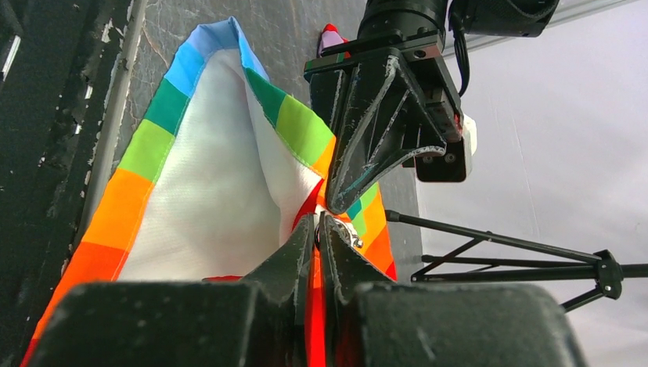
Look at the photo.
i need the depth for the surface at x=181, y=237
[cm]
Its depth is about 19.0 centimetres.
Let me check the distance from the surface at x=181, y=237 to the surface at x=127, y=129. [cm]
I'd say 6.5 centimetres.
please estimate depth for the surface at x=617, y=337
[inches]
Around 23.4 inches.
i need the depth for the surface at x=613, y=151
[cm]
Somewhere near 67.6 centimetres.
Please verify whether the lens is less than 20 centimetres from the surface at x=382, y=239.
no
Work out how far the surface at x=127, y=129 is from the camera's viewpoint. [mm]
Somewhere near 175 millimetres.
